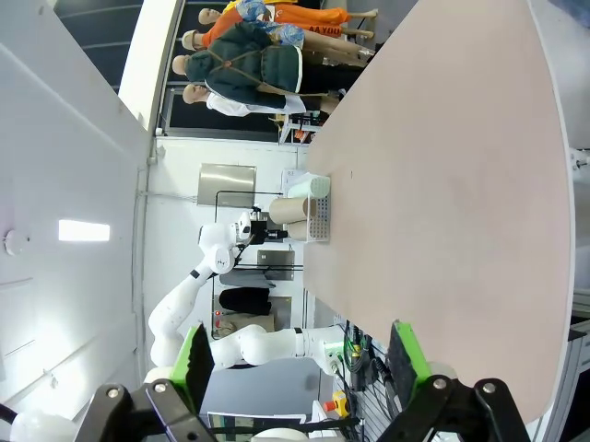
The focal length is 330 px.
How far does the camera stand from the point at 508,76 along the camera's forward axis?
28.4 centimetres

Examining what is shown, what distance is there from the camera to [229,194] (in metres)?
4.459

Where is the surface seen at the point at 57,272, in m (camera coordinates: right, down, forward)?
(-1.835, 0.294, 2.115)

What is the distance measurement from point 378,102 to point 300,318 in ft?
13.493

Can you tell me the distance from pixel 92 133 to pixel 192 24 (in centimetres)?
302.8

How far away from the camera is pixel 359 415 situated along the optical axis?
1.017 metres

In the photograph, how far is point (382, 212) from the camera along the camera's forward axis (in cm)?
63.2

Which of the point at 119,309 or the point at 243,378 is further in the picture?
the point at 243,378

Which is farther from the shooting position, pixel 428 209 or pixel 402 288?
pixel 402 288

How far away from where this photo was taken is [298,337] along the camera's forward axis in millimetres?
1162

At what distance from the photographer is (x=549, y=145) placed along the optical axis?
24.2 cm

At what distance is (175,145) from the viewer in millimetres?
4419

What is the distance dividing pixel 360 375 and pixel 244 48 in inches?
82.44

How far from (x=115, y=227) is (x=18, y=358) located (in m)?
2.037

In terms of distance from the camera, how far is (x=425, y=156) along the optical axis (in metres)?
0.472

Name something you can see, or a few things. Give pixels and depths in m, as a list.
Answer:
- basket (313,216): 0.965 m

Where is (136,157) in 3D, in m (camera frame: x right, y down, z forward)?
(-1.990, -0.963, 3.803)

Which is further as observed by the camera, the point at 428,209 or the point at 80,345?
the point at 80,345
